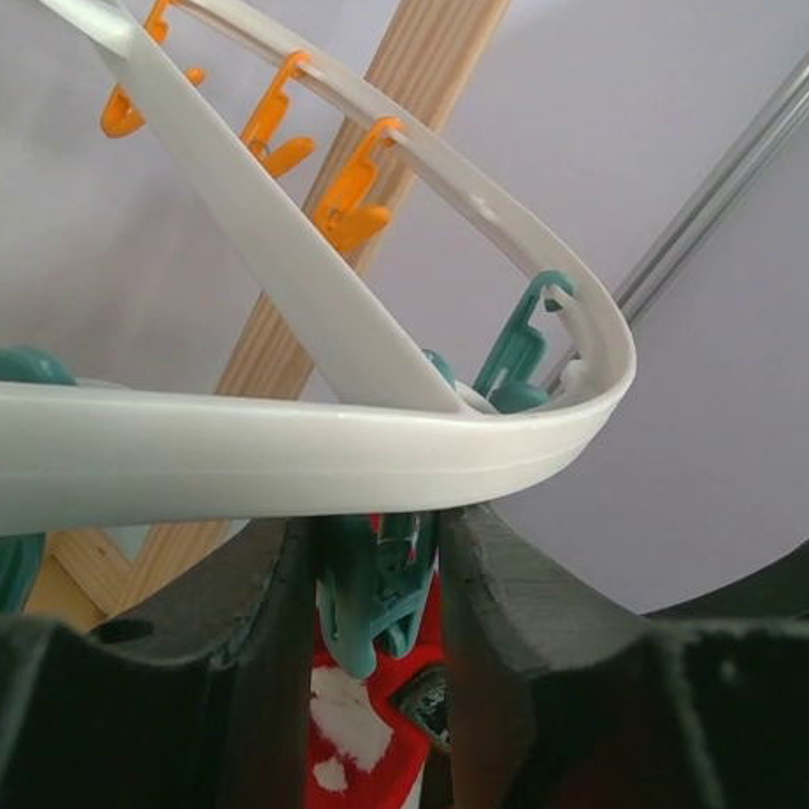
- Which side would I find the dangling teal plastic clothespin at pixel column 9, row 557 on relative to my fingers, left or right?
- Relative to my fingers, the dangling teal plastic clothespin at pixel column 9, row 557 is on my left.
